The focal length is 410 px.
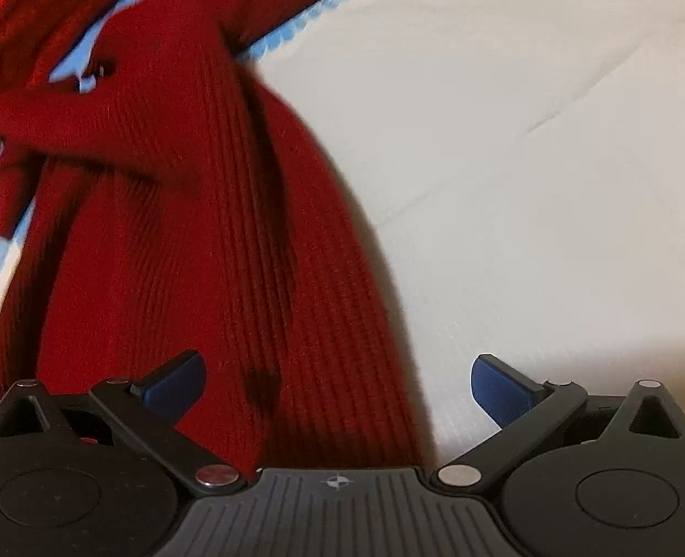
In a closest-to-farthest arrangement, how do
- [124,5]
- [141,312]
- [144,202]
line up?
[141,312]
[144,202]
[124,5]

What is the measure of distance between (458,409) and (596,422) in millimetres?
59

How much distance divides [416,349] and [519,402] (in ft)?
0.181

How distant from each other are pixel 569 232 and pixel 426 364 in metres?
0.070

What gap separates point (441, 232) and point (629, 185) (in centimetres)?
7.8

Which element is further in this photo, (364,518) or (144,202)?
(144,202)

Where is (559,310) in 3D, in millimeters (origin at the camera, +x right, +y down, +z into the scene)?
(73, 11, 125)

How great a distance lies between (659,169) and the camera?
0.392 ft

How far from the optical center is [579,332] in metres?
0.120

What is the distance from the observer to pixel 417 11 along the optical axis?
8.01 inches

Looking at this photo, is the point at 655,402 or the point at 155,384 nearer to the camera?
the point at 655,402

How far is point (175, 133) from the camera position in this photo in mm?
210

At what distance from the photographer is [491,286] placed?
0.139m

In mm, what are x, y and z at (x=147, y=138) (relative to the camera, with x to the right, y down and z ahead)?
(-119, -83, 220)

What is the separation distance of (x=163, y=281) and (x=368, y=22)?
19.2 cm

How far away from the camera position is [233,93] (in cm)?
20.5

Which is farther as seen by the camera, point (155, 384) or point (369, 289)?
point (369, 289)

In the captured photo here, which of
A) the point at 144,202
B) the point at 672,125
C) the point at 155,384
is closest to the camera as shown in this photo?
the point at 155,384

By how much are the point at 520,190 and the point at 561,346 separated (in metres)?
0.061

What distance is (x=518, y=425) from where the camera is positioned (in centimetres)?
7.2

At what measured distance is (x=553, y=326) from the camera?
12.5cm

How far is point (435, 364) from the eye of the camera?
5.47 inches

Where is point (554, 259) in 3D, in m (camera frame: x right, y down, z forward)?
(0.075, -0.006, 0.132)
